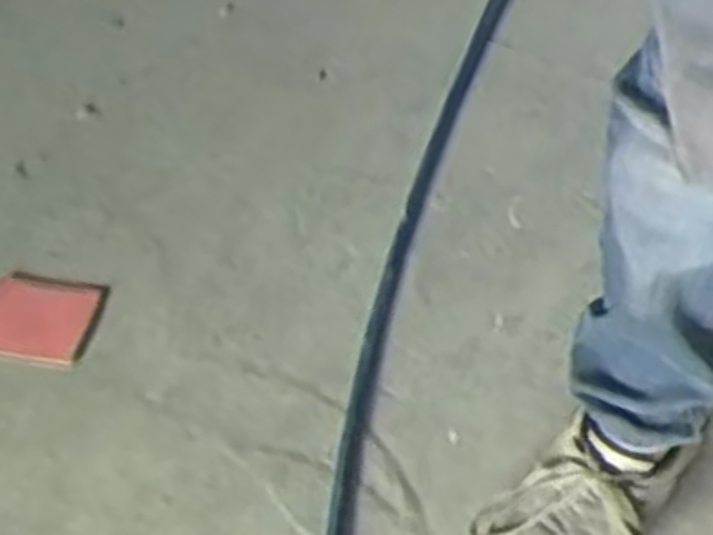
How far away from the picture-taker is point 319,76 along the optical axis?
119.4cm

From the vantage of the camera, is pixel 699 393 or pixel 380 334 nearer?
pixel 699 393

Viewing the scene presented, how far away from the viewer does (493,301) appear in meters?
1.030

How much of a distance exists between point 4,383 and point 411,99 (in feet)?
1.489

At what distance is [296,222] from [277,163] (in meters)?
0.076

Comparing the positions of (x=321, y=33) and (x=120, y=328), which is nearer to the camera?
(x=120, y=328)

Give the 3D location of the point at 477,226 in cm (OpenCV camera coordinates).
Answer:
(10.9, -3.7, 108.5)

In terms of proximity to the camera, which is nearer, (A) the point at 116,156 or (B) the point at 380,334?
(B) the point at 380,334

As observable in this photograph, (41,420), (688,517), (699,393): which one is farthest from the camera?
(41,420)

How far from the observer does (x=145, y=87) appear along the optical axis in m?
1.212

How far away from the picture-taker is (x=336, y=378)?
39.64 inches

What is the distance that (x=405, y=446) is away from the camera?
97.0 centimetres

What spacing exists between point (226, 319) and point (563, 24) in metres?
0.453

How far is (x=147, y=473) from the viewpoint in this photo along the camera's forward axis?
0.981 metres

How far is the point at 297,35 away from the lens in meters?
1.228

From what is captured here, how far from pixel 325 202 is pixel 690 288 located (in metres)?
0.456

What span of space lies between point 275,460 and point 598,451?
27.0cm

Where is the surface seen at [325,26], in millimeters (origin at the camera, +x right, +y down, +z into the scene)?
(-32, -247, 1238)

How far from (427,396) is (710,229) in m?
0.371

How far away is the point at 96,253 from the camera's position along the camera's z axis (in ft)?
3.585

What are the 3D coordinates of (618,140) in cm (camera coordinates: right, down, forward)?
(15.0, -7.3, 68.2)

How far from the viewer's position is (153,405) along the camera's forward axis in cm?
101.7

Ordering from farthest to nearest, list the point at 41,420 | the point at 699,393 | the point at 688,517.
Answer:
1. the point at 41,420
2. the point at 688,517
3. the point at 699,393
